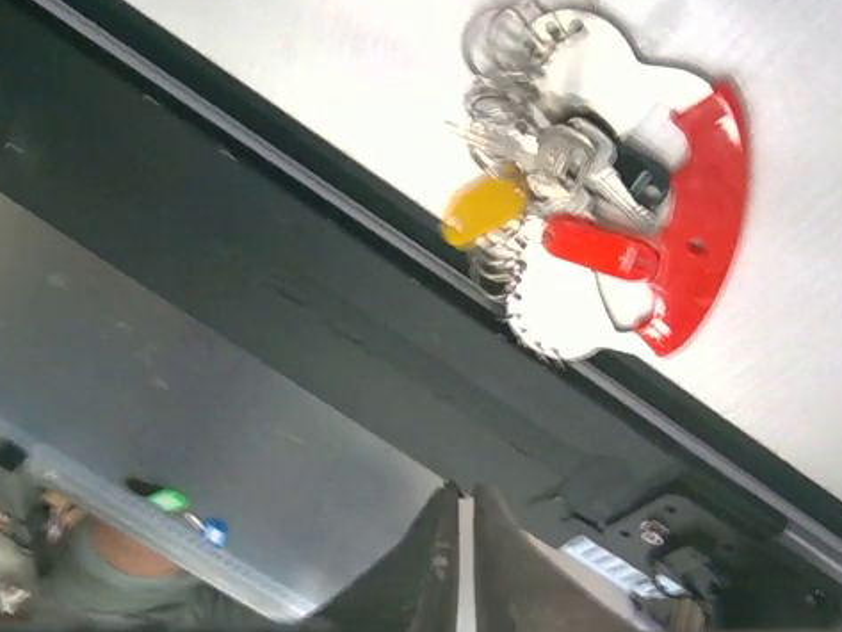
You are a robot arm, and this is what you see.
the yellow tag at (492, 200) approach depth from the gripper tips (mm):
151
